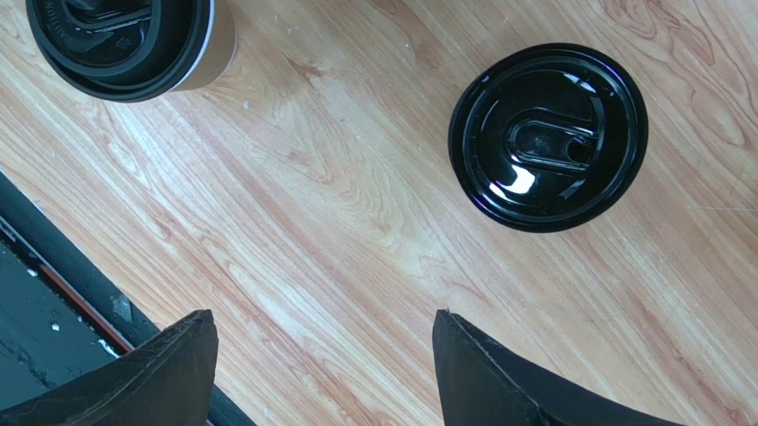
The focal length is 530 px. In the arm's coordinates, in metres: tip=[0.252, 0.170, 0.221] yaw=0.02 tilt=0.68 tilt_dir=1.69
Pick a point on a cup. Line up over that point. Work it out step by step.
Cup: pixel (130, 25)
Going straight down, the gripper lands at: (351, 225)
Offset right in the picture ~ -0.094 m
Offset up in the picture ~ 0.104 m
Picture right, in the arm's axes = (cos(yaw), sin(yaw)) = (cos(0.02), sin(0.02)) = (1.000, 0.020)
Picture up, in the arm's axes = (-sin(yaw), cos(yaw)) = (-0.020, 1.000)
Move = offset right * picture right + offset up * picture up = -0.094 * (1.000, 0.020) + 0.104 * (-0.020, 1.000) = (-0.096, 0.102) m
Goal = tip + move = (0.252, 0.170) + (-0.096, 0.102) = (0.156, 0.272) m
Length of the move = sqrt((-0.096)**2 + 0.102**2) = 0.140 m
Lined up already (within 0.02 m)? 0.140 >= 0.02, so no
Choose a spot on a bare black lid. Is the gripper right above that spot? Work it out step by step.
Bare black lid: pixel (548, 138)
Going straight down, the gripper lands at: (351, 225)
Offset right in the picture ~ 0.102 m
Offset up in the picture ~ 0.054 m
Picture right, in the arm's axes = (cos(yaw), sin(yaw)) = (cos(0.02), sin(0.02)) = (1.000, 0.020)
Picture up, in the arm's axes = (-sin(yaw), cos(yaw)) = (-0.020, 1.000)
Move = offset right * picture right + offset up * picture up = 0.102 * (1.000, 0.020) + 0.054 * (-0.020, 1.000) = (0.101, 0.056) m
Goal = tip + move = (0.252, 0.170) + (0.101, 0.056) = (0.353, 0.226) m
Length of the move = sqrt(0.101**2 + 0.056**2) = 0.115 m
Lined up (within 0.02 m)? 0.115 >= 0.02, so no
